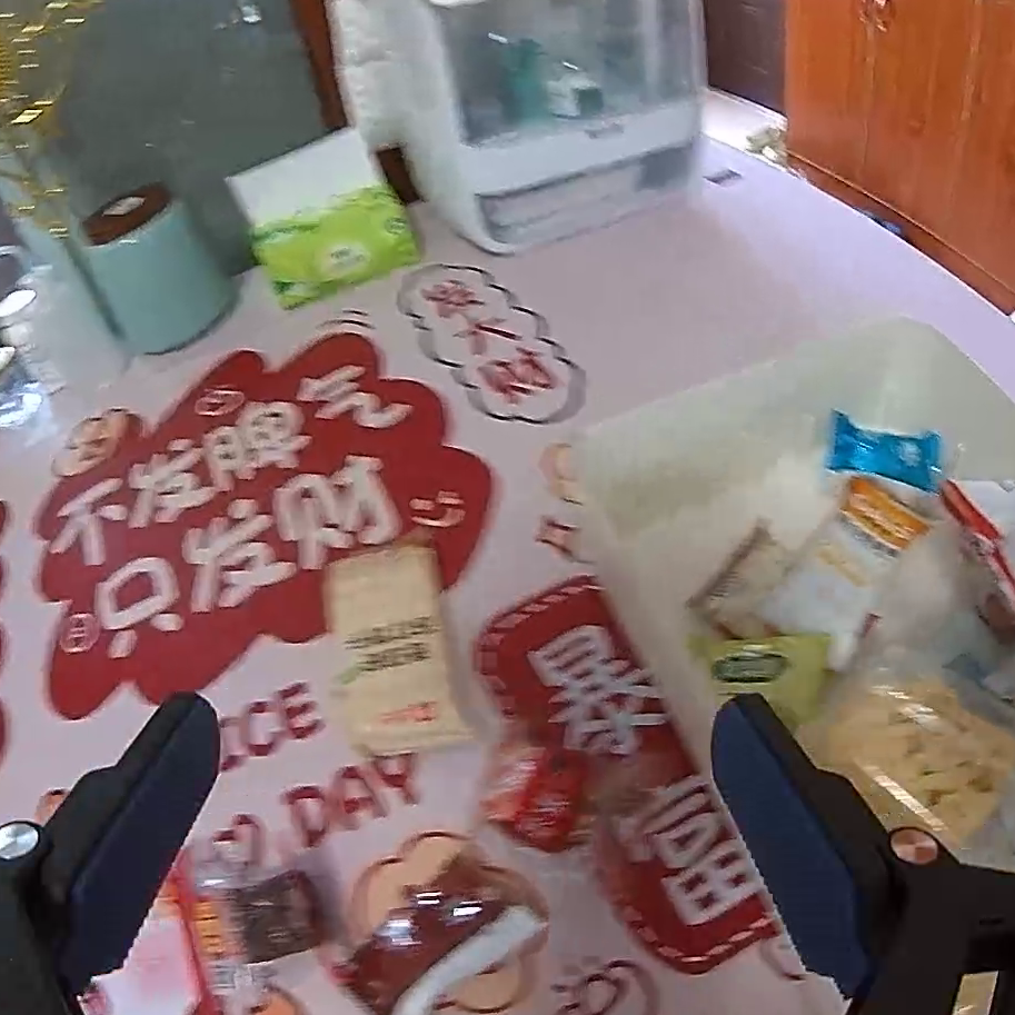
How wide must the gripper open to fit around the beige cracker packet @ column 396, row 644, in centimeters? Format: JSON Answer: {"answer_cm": 5.8}
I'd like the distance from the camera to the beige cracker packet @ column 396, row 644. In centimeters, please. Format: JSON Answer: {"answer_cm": 34.1}
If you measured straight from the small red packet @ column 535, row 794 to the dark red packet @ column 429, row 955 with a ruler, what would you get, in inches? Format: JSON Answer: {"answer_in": 3.3}
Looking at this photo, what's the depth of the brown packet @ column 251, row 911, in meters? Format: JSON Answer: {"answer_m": 0.263}
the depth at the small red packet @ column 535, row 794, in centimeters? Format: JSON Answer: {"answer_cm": 26.6}
